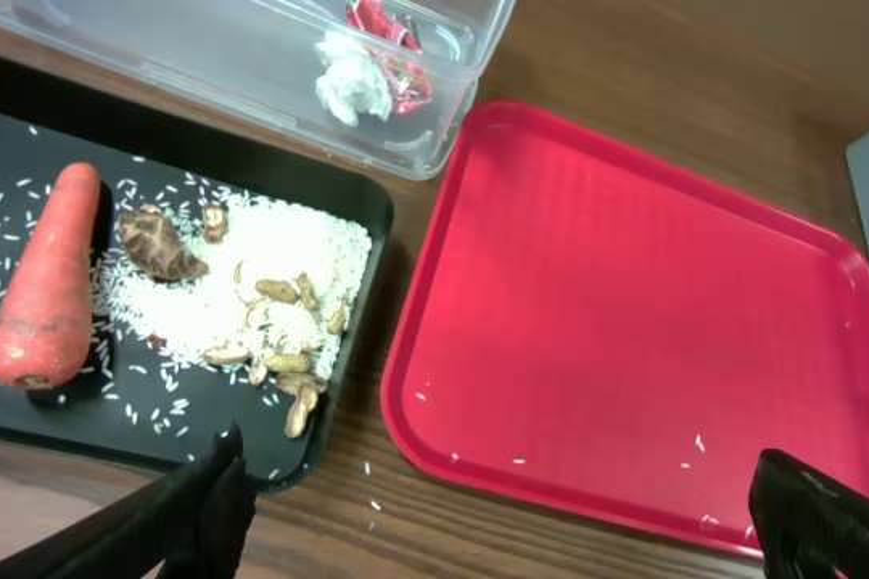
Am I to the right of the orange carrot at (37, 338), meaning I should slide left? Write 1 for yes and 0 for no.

1

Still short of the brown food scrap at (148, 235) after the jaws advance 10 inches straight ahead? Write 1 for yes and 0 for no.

0

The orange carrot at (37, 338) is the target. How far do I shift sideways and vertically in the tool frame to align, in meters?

Left 0.207 meters and down 0.048 meters

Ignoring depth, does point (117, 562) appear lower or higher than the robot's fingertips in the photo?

Lower

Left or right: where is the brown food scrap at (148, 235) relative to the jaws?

Left

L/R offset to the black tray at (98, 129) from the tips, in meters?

Left 0.236 meters

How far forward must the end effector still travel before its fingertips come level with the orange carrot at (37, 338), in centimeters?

12.7 centimeters

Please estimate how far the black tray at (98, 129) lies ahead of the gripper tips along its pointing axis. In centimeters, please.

24.3 centimeters

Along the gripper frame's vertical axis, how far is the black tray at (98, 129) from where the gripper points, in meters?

Up 0.024 meters

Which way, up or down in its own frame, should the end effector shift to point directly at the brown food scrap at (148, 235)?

Down

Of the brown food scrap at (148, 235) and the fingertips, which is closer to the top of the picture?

The brown food scrap at (148, 235)

